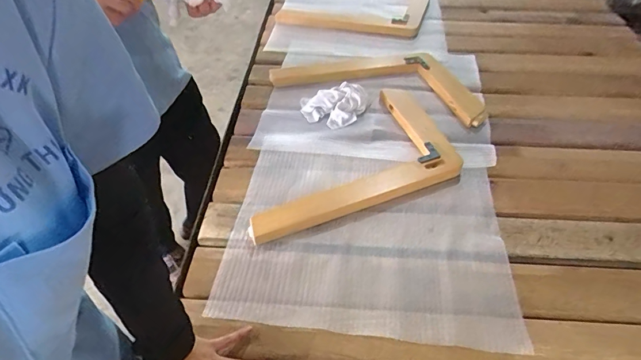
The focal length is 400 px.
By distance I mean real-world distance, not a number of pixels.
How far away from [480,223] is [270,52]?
2.619ft

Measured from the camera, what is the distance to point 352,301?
2.122ft

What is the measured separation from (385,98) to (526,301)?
1.938 ft

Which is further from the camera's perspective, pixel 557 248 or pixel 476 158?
pixel 476 158

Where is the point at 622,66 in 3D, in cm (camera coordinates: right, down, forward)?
(87.9, -33.0, 116.0)

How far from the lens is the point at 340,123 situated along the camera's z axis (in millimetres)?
977

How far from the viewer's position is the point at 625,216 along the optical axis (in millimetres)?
767

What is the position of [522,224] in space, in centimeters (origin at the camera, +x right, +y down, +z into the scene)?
(38.1, 8.4, 75.4)

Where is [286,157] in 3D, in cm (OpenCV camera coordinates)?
(-7.4, -5.0, 87.8)

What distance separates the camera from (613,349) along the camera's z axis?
0.590 metres

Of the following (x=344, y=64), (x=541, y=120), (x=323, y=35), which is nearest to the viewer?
(x=541, y=120)

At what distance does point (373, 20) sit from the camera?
4.592ft

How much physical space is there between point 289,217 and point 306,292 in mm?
145

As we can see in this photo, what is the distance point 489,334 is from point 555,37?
1.148 meters

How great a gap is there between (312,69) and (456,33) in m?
0.550

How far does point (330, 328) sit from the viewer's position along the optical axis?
0.614 metres

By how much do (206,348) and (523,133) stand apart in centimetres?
85.8

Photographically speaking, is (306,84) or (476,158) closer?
(476,158)

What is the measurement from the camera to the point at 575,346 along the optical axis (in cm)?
59.0

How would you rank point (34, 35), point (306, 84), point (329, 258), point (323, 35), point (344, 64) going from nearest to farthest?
point (34, 35) → point (329, 258) → point (306, 84) → point (344, 64) → point (323, 35)

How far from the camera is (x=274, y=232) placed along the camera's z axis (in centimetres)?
72.2

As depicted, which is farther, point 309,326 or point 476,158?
point 476,158

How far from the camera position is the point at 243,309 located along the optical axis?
25.17 inches
